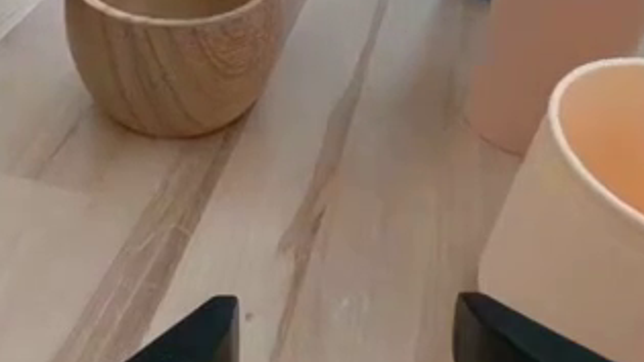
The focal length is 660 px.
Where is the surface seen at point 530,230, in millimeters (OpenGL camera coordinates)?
(62, -15, -203)

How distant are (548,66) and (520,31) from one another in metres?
0.019

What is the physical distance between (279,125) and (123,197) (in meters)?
0.083

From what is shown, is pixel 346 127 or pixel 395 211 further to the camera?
pixel 346 127

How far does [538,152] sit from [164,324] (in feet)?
0.448

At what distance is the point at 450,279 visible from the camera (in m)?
0.261

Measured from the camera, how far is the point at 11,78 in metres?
0.315

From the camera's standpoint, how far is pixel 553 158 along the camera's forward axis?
187 mm

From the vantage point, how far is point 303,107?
0.326 m

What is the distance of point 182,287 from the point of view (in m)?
0.241

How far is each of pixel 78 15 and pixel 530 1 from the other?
0.597ft

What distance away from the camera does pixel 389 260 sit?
26.4cm

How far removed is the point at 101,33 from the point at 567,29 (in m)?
0.185

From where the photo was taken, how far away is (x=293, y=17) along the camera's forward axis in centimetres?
38.5

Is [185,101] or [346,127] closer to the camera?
[185,101]

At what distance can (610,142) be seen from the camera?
0.232m

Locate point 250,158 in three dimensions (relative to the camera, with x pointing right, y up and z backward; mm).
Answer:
(-33, 10, -296)

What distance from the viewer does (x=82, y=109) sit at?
306mm

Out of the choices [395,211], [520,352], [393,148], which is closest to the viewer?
[520,352]

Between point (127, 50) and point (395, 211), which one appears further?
point (395, 211)

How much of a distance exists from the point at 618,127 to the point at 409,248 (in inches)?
3.48

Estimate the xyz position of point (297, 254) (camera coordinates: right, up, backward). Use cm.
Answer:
(-1.0, -2.9, -26.0)

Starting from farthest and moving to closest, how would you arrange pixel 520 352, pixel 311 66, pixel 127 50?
pixel 311 66 > pixel 127 50 > pixel 520 352
